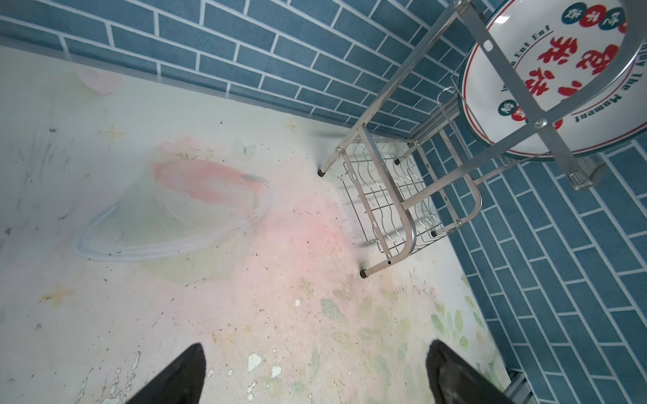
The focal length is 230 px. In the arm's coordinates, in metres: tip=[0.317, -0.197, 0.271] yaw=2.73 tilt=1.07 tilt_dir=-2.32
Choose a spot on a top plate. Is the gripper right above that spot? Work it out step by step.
Top plate: at (558, 39)
Where the gripper would land: (214, 349)
Gap right in the image: about 0.266 m
Gap up in the image: about 0.301 m
Image right, in the arm's axes = (cos(yaw), sin(yaw)) = (cos(2.73), sin(2.73)) = (-0.916, 0.400)
Image up, in the arm's axes = (-sin(yaw), cos(yaw)) = (-0.400, -0.916)
Move = gap right * image right + gap up * image up = 0.266 * (-0.916, 0.400) + 0.301 * (-0.400, -0.916) = (-0.364, -0.169) m
Target = tip + move = (0.317, -0.197) + (-0.364, -0.169) = (-0.047, -0.366) m
Distance to move = sqrt((-0.364)^2 + (-0.169)^2) = 0.401 m
Lined up (within 0.02 m)? 0.401 >= 0.02, so no
